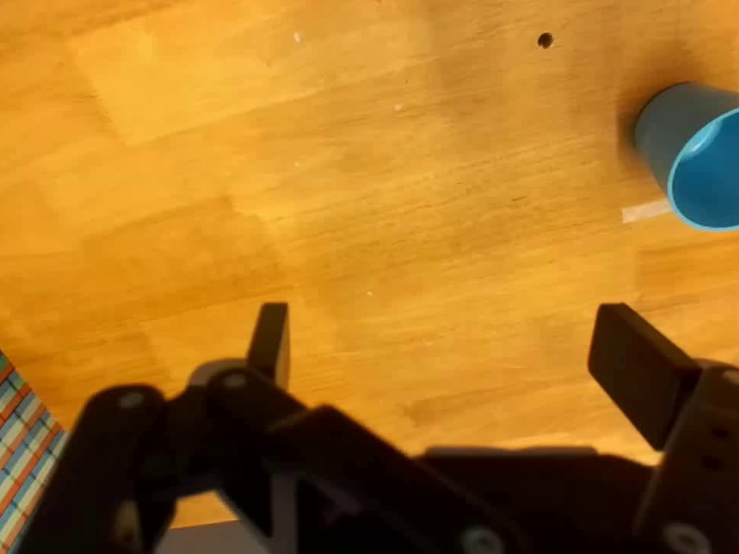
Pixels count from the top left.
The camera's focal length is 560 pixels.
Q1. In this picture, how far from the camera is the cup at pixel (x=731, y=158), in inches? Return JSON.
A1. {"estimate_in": 15.3}

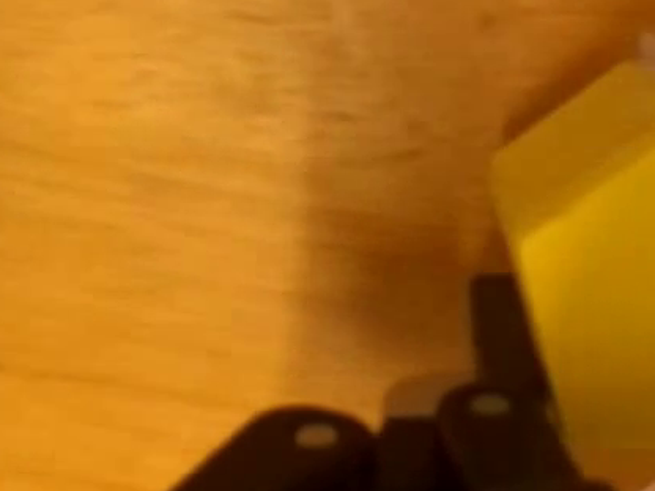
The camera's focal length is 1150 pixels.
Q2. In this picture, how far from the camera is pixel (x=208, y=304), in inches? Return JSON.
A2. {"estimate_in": 7.6}

